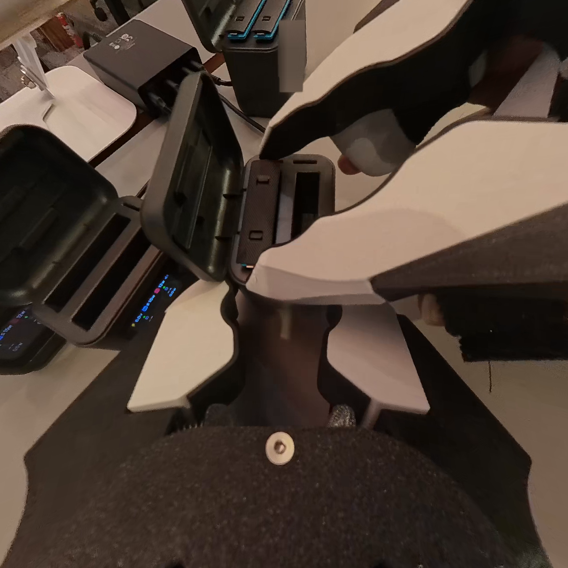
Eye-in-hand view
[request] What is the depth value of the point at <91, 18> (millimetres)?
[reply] From the viewpoint of this photo, the point at <91, 18> is 1760 mm away.
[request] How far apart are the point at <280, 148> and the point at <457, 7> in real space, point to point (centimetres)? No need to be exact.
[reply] As the crow flies, the point at <280, 148> to the point at <457, 7> is 7 cm.
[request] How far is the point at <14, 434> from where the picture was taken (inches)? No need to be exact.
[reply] From the lens, the point at <14, 434> is about 6 in away.
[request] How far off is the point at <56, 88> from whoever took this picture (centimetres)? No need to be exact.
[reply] From the lens, the point at <56, 88> is about 26 cm away.
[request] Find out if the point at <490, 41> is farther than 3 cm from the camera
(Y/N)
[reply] Y
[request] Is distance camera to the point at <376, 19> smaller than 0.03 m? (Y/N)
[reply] N
